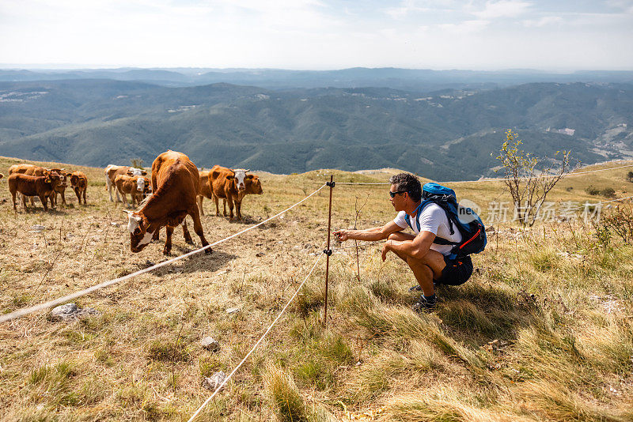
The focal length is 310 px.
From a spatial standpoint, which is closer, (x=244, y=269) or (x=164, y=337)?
(x=164, y=337)

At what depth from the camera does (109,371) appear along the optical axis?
418 centimetres

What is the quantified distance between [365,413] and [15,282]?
748 centimetres

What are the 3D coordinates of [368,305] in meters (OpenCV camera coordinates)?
(0.87, 1.58, 5.25)

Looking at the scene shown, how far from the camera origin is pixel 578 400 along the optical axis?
3021 millimetres

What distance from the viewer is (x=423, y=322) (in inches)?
177

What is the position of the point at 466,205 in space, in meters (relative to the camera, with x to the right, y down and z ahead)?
(2.72, -0.11, 5.71)

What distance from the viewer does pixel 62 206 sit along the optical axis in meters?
15.1

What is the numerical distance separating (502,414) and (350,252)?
6.16 metres

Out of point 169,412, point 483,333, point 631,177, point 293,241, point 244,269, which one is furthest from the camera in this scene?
point 631,177

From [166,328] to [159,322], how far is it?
0.25 meters

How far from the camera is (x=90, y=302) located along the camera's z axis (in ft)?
19.7

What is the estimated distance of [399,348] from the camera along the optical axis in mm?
4371

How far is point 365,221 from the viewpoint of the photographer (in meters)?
15.6

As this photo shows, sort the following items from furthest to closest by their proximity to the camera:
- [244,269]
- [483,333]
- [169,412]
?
[244,269] > [483,333] > [169,412]

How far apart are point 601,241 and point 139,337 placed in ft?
30.0

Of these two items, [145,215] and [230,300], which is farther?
[145,215]

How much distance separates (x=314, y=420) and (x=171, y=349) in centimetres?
260

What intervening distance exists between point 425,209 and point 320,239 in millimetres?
7355

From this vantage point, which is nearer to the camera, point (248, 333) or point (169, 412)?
point (169, 412)

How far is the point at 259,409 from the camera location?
12.0ft

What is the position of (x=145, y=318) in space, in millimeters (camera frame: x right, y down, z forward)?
(-2994, 1897, 5520)

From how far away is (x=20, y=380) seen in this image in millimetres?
3805
